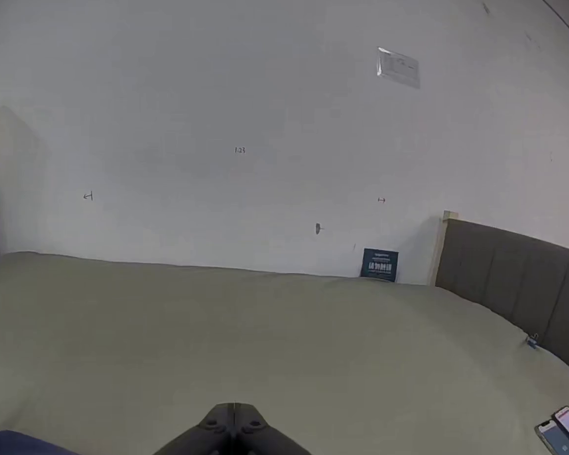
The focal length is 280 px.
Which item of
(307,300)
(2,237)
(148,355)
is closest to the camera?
(148,355)

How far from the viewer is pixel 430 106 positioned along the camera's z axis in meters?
1.16

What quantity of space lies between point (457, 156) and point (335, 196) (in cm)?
68.7

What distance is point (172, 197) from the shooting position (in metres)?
1.04

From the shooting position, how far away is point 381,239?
119.2 cm

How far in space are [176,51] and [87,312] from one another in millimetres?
1045

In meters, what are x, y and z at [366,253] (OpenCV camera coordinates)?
(0.358, 0.103, 1.189)

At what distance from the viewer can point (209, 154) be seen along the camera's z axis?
104.8 cm

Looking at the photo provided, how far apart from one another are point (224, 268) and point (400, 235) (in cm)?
78.2

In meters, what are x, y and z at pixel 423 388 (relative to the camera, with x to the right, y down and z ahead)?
(0.258, 0.264, 0.400)

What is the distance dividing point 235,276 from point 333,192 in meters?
0.52

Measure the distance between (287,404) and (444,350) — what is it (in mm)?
415

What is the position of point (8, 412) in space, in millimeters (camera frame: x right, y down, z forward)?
(-351, 221, 175)

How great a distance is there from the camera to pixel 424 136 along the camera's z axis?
1172mm

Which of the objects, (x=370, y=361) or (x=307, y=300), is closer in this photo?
(x=370, y=361)

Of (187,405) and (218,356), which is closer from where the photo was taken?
(187,405)

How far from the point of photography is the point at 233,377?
0.39 meters

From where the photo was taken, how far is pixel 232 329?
21.39 inches

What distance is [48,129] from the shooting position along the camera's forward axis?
916 mm

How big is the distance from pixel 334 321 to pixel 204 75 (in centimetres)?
101.5

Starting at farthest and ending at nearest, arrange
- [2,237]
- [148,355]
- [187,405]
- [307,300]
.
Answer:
1. [2,237]
2. [307,300]
3. [148,355]
4. [187,405]

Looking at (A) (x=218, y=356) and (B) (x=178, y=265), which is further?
(B) (x=178, y=265)

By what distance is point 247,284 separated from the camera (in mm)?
878
